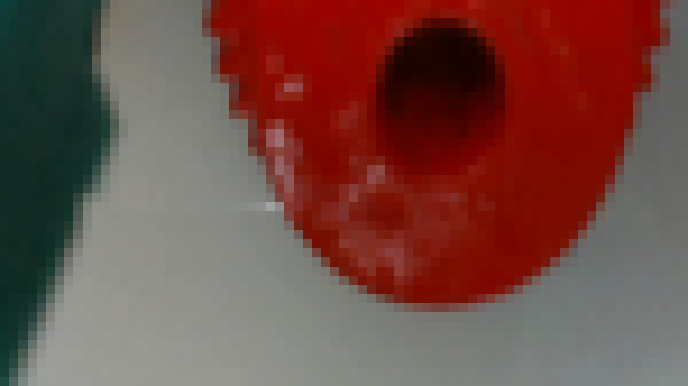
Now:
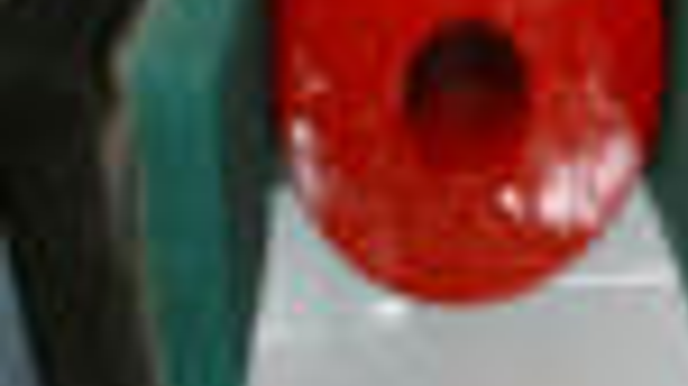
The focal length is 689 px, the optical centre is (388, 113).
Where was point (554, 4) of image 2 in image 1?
moved
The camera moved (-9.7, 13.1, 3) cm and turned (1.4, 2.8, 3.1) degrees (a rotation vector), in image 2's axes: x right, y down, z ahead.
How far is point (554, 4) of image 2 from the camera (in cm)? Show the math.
Match in image 1: it moved, so can't triangulate
Depth by eye ≈ 9.2 cm
